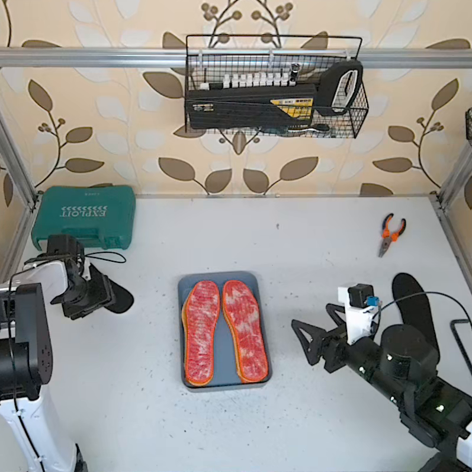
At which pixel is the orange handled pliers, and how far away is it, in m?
(388, 236), 1.131 m
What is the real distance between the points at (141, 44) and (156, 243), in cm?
46.5
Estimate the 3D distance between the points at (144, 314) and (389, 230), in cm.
66.8
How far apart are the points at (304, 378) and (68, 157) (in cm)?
80.9
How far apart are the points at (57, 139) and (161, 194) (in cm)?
31.6
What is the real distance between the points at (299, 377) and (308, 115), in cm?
53.3
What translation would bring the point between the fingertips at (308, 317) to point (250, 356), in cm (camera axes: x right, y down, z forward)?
-9.4, 10.3, 12.4
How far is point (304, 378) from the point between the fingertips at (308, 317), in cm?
18.8
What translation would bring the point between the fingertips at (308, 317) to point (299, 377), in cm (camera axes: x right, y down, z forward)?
0.9, 14.6, 12.4
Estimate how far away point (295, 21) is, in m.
0.884
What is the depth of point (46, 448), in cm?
59.7
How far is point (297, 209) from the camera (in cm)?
121.2
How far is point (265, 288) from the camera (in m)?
1.038
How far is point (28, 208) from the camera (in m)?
1.270
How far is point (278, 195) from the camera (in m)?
1.259
